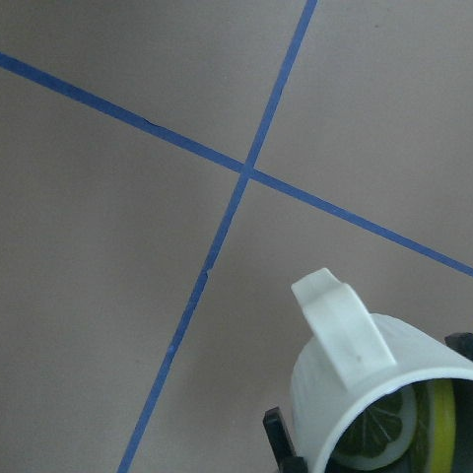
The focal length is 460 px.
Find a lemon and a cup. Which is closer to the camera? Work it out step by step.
Lemon: at (431, 452), depth ≈ 19.2 cm
Cup: at (363, 355), depth ≈ 17.0 cm
Comparison: 17.0 < 19.2
Answer: cup
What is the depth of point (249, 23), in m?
0.408
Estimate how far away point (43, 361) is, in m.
0.395
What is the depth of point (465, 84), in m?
0.523
